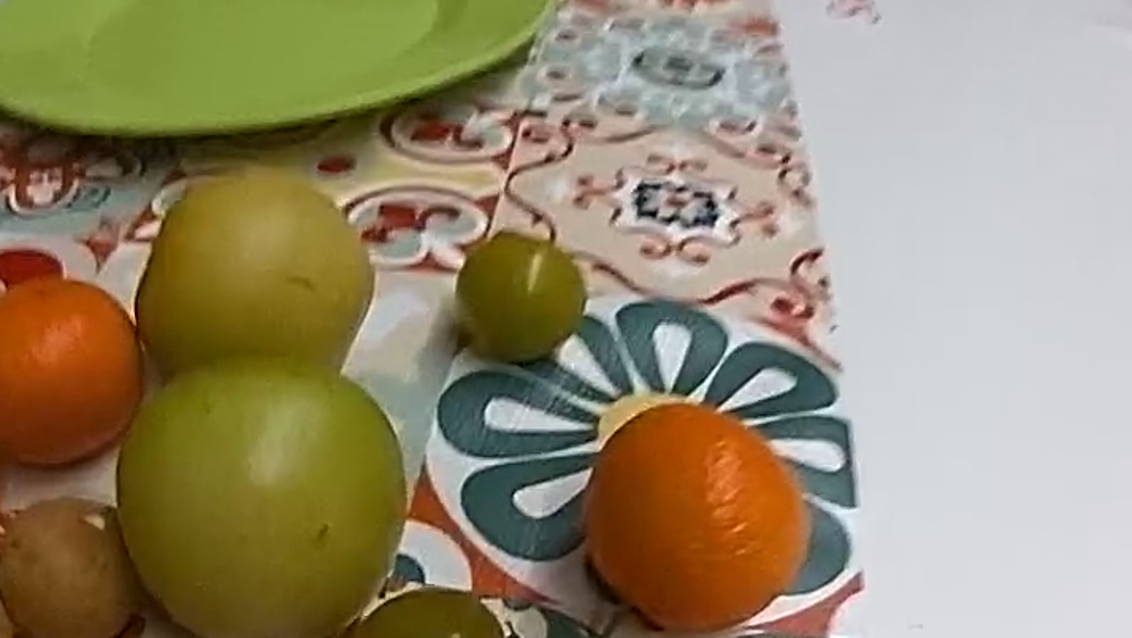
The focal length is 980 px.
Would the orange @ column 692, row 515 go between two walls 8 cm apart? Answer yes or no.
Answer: Yes
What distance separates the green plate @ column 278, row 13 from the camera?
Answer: 35.2 cm
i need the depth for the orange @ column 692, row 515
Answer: 15.4 cm
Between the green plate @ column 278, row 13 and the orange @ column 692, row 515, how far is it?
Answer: 28.2 cm
